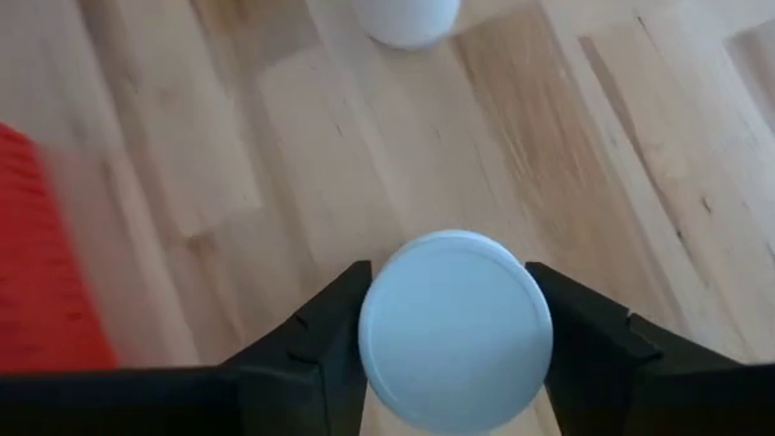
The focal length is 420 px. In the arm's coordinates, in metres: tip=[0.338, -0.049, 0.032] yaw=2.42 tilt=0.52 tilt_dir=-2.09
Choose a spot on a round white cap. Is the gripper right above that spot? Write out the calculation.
Round white cap: at (456, 330)
Where the gripper would land: (456, 276)
Error right in the image ≈ 0.002 m
Error up in the image ≈ -0.009 m
Image right, in the arm's axes = (cos(yaw), sin(yaw)) = (cos(2.42), sin(2.42)) = (-0.751, 0.661)
Image up, in the arm's axes = (-sin(yaw), cos(yaw)) = (-0.661, -0.751)
Move = error right × image right + error up × image up = 0.002 × (-0.751, 0.661) + (-0.009) × (-0.661, -0.751) = (0.004, 0.008) m
Goal = tip + move = (0.338, -0.049) + (0.004, 0.008) = (0.342, -0.041) m
Distance to move = √(0.004² + 0.008²) = 0.009 m
Lined up (within 0.02 m)? 0.009 < 0.02, so yes
